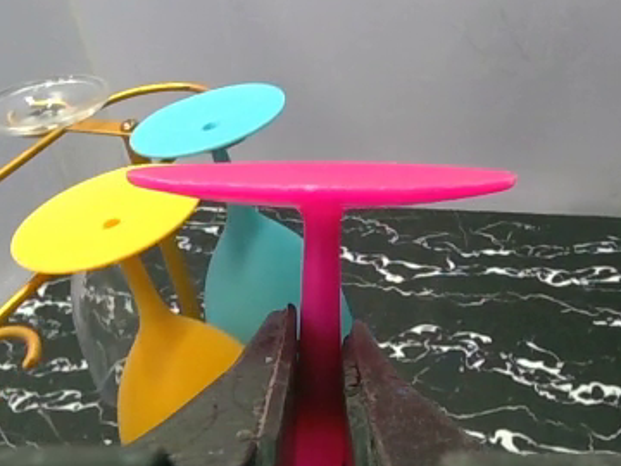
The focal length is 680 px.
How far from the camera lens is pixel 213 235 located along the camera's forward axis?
0.870m

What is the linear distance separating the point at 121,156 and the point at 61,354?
16.09 inches

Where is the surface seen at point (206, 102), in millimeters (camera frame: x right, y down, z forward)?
(-52, -65, 340)

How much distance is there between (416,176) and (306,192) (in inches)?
0.93

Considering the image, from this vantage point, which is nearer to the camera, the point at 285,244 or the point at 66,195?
the point at 66,195

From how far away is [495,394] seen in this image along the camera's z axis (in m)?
0.580

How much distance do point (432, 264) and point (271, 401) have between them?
26.04 inches

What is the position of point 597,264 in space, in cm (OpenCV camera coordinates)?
(30.0, 3.3, 69.6)

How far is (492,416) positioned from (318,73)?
1.518 ft

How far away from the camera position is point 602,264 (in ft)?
2.277

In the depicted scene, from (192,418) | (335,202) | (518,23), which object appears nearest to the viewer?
(192,418)

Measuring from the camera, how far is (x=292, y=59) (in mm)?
832

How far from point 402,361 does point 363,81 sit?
13.90 inches

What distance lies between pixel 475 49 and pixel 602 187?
0.223 metres

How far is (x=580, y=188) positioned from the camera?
0.794m

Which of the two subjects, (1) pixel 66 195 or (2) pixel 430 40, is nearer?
(1) pixel 66 195

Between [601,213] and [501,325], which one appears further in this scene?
[601,213]

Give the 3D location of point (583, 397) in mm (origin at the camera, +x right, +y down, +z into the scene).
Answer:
(231, 139, 559)

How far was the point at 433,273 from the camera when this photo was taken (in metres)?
0.731

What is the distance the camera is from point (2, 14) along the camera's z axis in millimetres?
828

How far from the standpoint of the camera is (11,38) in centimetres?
84.4

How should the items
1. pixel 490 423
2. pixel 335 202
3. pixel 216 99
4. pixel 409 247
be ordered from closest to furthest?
pixel 335 202, pixel 216 99, pixel 490 423, pixel 409 247

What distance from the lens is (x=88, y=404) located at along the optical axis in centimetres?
65.6
